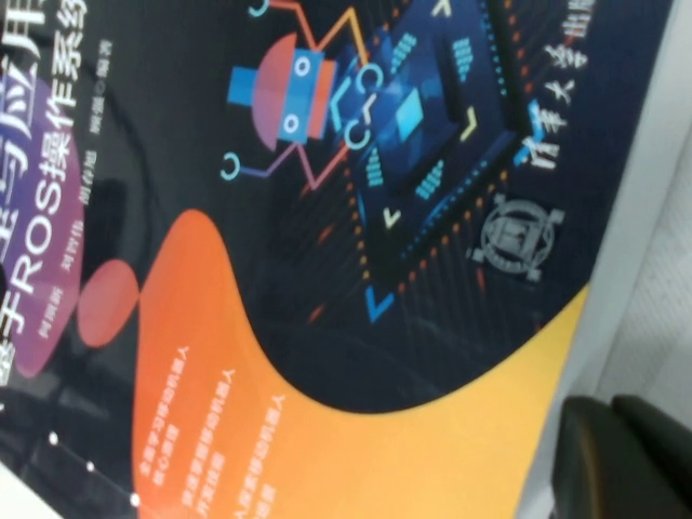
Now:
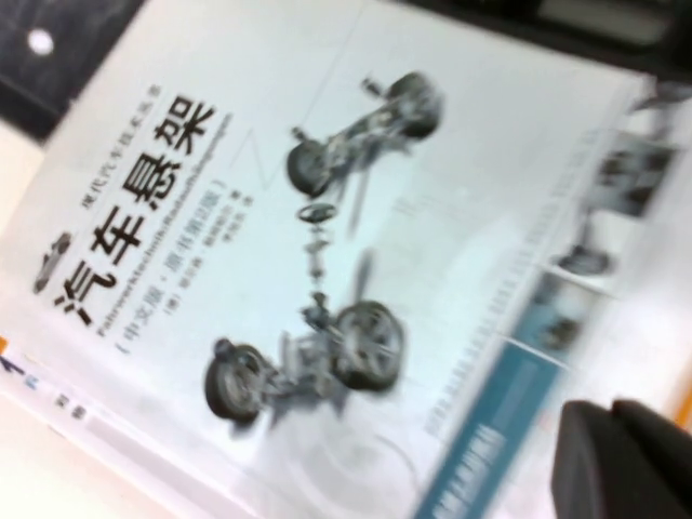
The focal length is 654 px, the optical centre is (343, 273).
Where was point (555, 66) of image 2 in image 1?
out of view
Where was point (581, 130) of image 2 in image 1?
out of view
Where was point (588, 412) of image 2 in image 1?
on the gripper
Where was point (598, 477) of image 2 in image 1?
on the gripper
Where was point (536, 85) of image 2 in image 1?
out of view
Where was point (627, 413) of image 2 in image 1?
on the gripper
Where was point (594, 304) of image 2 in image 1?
out of view
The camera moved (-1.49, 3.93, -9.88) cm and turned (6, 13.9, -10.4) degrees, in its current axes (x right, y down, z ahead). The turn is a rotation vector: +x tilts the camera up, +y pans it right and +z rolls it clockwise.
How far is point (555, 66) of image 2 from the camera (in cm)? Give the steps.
Same point in image 1: out of view, so can't triangulate
Estimated depth ≈ 23.3 cm
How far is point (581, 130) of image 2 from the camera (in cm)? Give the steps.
Same point in image 1: out of view, so can't triangulate
Estimated depth ≈ 22.4 cm
